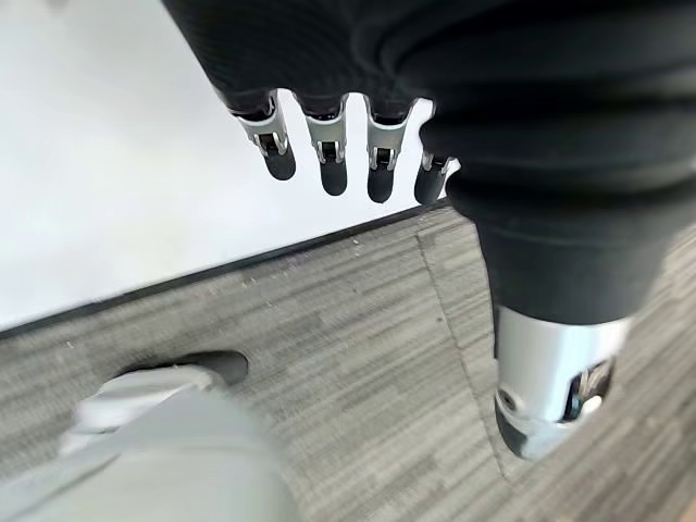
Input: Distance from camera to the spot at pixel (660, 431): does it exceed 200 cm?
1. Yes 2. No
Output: 2
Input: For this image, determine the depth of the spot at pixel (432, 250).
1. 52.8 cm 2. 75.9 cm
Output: 2
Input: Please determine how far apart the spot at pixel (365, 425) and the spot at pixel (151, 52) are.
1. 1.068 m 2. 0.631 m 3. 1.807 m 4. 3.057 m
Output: 2
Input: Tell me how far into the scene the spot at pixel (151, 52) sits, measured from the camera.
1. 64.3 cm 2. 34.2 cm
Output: 2
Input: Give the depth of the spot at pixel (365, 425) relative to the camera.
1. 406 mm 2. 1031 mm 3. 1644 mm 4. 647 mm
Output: 4
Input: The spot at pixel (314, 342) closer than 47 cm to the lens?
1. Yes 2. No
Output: 2
